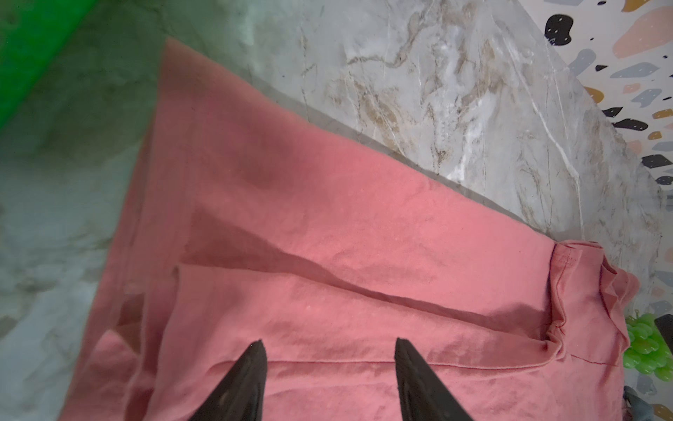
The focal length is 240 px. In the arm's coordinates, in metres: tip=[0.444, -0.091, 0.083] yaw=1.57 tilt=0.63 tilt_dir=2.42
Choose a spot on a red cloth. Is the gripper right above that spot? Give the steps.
Red cloth: pixel (284, 237)
Going straight down, the gripper lands at: (293, 309)
Error right in the picture: about -0.001 m
Error up in the picture: about 0.039 m
Picture right, in the arm's axes = (cos(yaw), sin(yaw)) = (cos(1.57), sin(1.57)) = (0.001, 1.000)
Picture up, in the arm's axes = (-sin(yaw), cos(yaw)) = (-1.000, 0.001)
Move = error right * picture right + error up * picture up = -0.001 * (0.001, 1.000) + 0.039 * (-1.000, 0.001) = (-0.039, -0.001) m
Target = tip + move = (0.444, -0.091) + (-0.039, -0.001) = (0.405, -0.092) m
Distance to move = sqrt((-0.039)^2 + (-0.001)^2) = 0.039 m
Lined up (within 0.02 m)? 0.039 >= 0.02, so no
